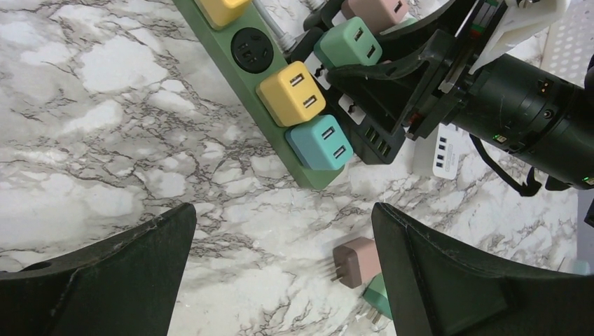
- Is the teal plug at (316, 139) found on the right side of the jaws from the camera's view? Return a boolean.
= true
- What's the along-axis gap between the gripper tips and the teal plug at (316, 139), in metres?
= 0.083
